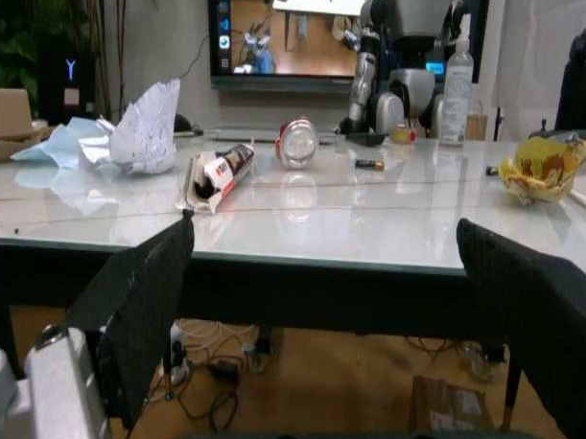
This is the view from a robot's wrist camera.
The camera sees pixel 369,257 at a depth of 20.5 centimetres.
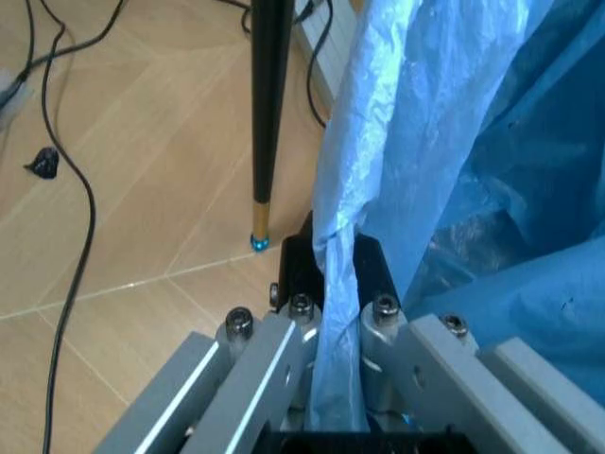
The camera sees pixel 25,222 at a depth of 50.6 centimetres.
